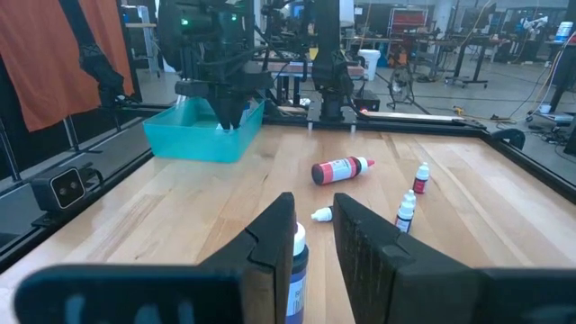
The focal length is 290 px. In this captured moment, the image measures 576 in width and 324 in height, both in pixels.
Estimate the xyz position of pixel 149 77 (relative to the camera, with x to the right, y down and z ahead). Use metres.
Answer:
(-1.952, -1.181, 4.132)

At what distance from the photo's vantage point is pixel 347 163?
487 mm

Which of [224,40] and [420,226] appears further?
[224,40]

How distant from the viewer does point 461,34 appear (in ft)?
12.730

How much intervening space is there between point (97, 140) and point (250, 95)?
8.909 ft

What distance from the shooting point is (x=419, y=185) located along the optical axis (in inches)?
18.18

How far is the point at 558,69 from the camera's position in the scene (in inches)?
131.98

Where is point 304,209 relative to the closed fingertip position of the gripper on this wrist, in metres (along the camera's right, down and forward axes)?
(0.014, 0.049, 0.306)

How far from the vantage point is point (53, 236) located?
0.347 m

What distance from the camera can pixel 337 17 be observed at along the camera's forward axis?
24.49 inches

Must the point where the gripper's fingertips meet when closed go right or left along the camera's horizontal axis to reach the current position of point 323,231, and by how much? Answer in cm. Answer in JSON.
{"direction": "right", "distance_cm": 3.5}

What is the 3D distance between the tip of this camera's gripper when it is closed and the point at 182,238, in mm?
287

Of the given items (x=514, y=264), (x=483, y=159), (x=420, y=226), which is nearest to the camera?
(x=514, y=264)

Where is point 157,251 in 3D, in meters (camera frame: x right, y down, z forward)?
(-0.147, 0.102, 0.328)

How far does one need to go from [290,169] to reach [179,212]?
0.681ft

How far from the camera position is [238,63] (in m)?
0.475

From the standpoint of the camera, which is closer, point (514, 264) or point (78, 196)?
point (514, 264)

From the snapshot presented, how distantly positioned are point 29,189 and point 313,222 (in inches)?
90.20

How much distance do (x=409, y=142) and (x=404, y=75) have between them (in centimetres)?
373.4

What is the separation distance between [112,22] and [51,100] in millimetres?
802

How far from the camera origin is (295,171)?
1.723 ft

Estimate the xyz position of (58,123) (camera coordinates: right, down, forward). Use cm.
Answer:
(-172.0, -28.1, 218.4)

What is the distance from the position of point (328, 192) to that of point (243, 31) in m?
0.290

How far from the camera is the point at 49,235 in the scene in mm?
355

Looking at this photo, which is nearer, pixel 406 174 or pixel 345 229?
pixel 345 229

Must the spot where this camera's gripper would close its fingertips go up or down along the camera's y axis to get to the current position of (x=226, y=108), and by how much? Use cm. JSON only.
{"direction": "up", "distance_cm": 10.9}

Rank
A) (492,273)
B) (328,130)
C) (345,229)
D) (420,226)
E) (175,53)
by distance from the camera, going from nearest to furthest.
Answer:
1. (492,273)
2. (345,229)
3. (420,226)
4. (175,53)
5. (328,130)
